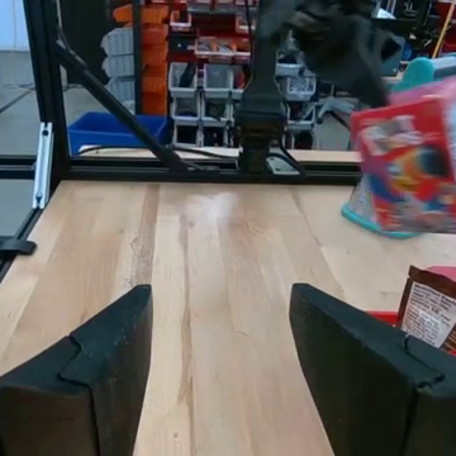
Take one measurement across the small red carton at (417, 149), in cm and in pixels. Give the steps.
True size ≈ 12.2 cm
Edge pixels: (402, 91), (439, 232)
Size in the image = √((439 - 402)² + (232 - 91)²) = 146 px
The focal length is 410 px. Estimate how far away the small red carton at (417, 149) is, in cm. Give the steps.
Depth = focal length × true size / size in the image = 410 × 12.2 / 146 = 34.3 cm
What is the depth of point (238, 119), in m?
0.72
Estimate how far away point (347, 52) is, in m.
0.36
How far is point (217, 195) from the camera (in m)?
0.72
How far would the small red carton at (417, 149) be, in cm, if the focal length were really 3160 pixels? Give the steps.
Depth = focal length × true size / size in the image = 3160 × 12.2 / 146 = 264.1 cm
